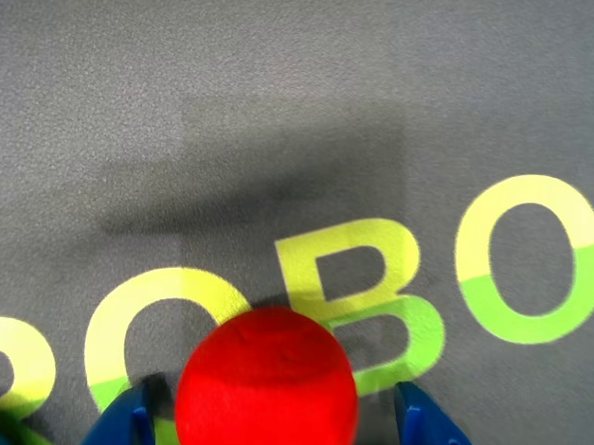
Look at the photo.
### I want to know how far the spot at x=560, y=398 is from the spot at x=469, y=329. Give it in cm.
I get 3.3 cm.

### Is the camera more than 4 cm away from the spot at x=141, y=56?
yes

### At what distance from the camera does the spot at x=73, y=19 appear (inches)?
The depth is 3.1 in.

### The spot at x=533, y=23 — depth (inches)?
Approximately 3.5 in.

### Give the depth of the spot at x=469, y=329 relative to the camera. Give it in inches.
The depth is 3.3 in.

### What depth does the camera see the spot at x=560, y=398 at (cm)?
Around 8.6 cm.

